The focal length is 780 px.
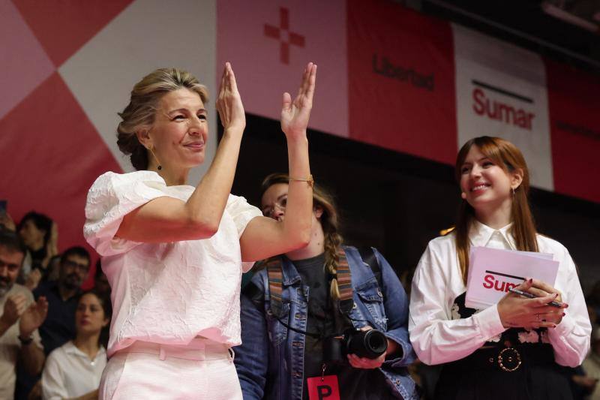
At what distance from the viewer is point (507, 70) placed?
641 cm

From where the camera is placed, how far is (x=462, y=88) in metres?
6.10

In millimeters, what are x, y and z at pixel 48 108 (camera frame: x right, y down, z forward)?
(-1322, -481, 4086)

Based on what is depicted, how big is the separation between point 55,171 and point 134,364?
8.17 feet

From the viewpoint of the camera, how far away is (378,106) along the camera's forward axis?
5.53m

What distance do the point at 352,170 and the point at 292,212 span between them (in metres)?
5.32

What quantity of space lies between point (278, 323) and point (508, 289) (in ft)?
2.59

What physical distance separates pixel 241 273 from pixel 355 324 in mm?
817

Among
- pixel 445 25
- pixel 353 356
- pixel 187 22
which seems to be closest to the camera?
pixel 353 356

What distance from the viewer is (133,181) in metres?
1.91

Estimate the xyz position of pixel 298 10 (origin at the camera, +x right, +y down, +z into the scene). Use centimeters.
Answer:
(-1, -126, 519)

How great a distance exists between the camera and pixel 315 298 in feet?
9.16

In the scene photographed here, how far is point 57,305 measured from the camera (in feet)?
13.6

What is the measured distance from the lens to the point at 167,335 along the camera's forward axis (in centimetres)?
179

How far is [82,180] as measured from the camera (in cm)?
412

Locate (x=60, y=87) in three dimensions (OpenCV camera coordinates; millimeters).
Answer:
(-1274, -598, 4133)

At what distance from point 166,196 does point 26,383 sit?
243 centimetres

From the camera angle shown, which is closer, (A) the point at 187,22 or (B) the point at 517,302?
(B) the point at 517,302

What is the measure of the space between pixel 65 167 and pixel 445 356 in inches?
94.1

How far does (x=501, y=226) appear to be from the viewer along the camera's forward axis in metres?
2.87

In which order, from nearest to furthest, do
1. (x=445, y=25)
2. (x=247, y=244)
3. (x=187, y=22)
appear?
(x=247, y=244)
(x=187, y=22)
(x=445, y=25)

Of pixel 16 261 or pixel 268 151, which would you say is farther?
pixel 268 151

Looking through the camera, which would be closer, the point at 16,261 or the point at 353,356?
the point at 353,356
